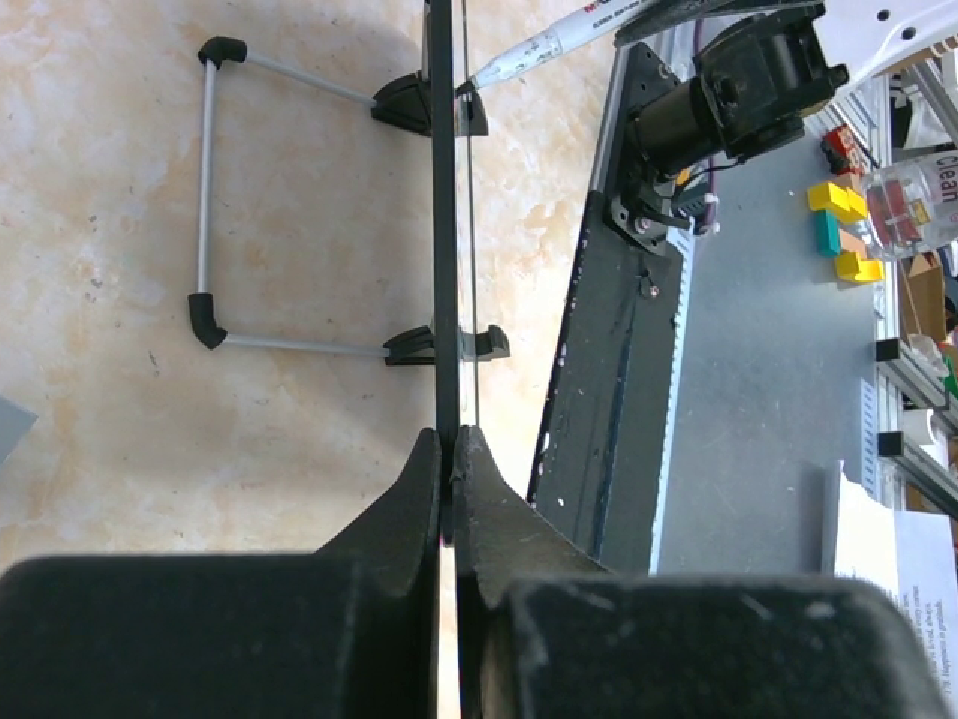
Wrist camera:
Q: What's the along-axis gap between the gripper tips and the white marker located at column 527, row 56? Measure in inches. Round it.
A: 5 inches.
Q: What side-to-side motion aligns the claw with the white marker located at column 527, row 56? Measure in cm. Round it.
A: Right by 2 centimeters.
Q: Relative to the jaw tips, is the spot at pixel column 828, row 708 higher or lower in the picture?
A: Lower.
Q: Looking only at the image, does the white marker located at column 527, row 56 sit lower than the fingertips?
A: No.
